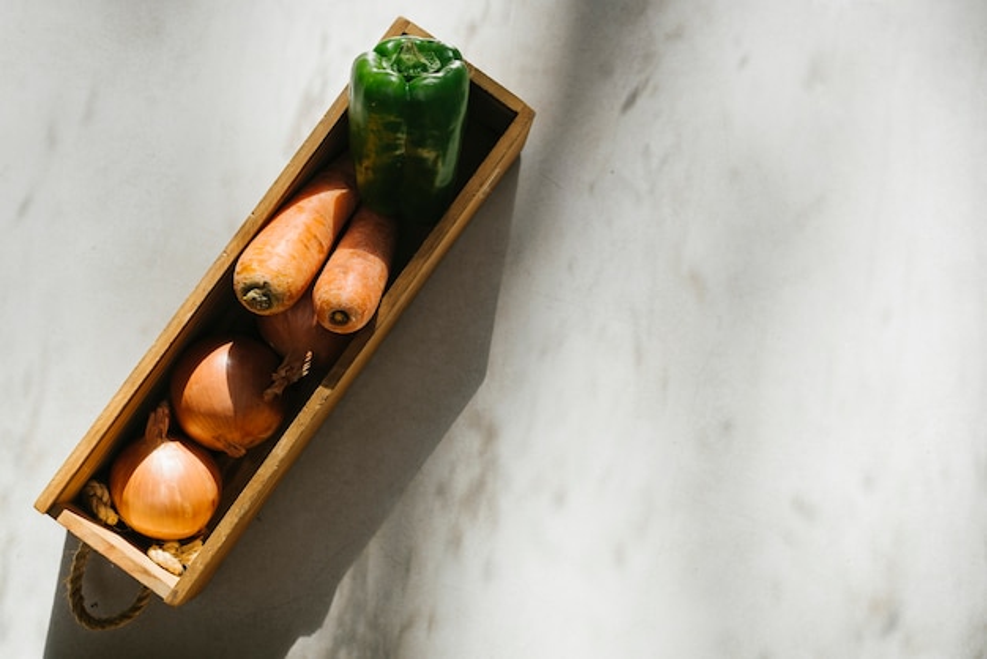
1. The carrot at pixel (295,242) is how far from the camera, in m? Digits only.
1.052
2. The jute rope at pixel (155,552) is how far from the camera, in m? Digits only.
1.070
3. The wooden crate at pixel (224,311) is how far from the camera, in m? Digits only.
1.103
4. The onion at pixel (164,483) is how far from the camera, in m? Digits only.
1.063
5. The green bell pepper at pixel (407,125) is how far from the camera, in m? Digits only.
1.035
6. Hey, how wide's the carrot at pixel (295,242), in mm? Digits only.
43
